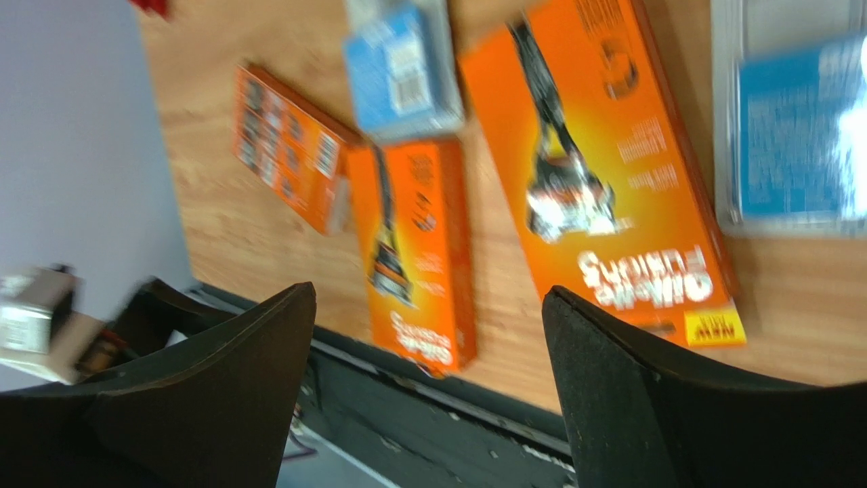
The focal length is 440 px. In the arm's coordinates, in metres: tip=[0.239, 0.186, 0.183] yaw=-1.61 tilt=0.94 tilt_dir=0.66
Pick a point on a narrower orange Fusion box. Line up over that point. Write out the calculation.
Narrower orange Fusion box: pixel (293, 143)
Going straight down, the gripper lands at: (585, 233)
Gap right in the picture ≈ -0.277 m
Gap up in the picture ≈ 0.053 m
Picture right, in the arm's axes = (cos(yaw), sin(yaw)) = (cos(-1.61), sin(-1.61)) = (-0.039, -0.999)
Picture up, in the arm's axes = (-sin(yaw), cos(yaw)) = (0.999, -0.039)
Move = gap right · picture right + gap up · picture up = -0.277 · (-0.039, -0.999) + 0.053 · (0.999, -0.039) = (0.064, 0.275) m
Target = tip + move = (0.239, 0.186) + (0.064, 0.275) = (0.303, 0.461) m
Length of the move = √(0.064² + 0.275²) = 0.282 m
Already lined up (within 0.02 m)? 0.282 ≥ 0.02, so no
